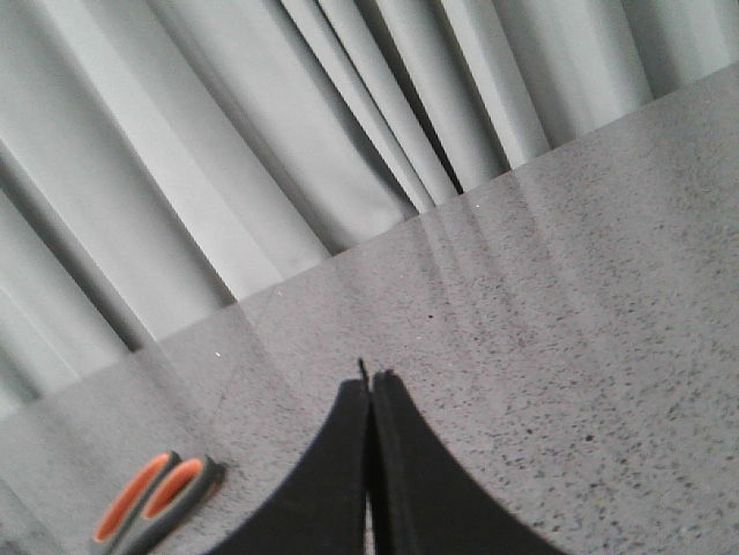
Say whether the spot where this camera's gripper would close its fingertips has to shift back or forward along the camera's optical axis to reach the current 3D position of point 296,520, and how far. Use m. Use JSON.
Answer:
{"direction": "back", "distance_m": 0.050}

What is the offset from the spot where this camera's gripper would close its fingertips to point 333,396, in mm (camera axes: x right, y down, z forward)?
(-27, 51, 242)

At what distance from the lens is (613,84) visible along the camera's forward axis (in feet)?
1.91

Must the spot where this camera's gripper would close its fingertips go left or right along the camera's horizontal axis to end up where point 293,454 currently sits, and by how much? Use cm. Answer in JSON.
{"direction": "left", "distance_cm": 4.6}

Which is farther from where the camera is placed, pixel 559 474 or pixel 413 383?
pixel 413 383

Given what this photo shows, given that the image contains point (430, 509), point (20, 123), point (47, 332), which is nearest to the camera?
point (430, 509)

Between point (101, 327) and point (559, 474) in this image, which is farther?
point (101, 327)

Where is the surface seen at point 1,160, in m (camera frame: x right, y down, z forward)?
(-0.423, -0.120, 0.649)

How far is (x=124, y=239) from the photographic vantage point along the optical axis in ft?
2.15

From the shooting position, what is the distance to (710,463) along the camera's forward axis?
192mm

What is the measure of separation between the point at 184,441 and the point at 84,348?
0.36 meters

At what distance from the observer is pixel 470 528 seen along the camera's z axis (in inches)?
2.54

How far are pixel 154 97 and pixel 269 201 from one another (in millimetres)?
156

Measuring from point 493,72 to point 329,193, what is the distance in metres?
0.22

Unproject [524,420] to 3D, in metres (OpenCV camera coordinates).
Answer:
(0.067, 0.069, 0.254)

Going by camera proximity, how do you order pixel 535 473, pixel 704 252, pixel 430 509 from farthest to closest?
pixel 704 252 > pixel 535 473 > pixel 430 509

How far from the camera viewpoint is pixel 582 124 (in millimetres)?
613

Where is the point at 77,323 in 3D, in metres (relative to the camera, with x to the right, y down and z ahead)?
(-0.358, 0.070, 0.691)

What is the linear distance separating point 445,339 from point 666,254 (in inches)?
5.27

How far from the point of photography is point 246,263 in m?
0.66

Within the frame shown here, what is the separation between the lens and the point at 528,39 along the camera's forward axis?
588mm

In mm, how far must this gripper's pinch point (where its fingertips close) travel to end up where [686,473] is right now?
135

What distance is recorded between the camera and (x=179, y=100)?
589mm

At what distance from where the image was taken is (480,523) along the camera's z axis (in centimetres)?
6.6

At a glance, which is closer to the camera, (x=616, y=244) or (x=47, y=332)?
(x=616, y=244)

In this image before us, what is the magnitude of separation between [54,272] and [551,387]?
2.035ft

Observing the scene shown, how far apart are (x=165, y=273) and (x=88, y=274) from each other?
0.10 m
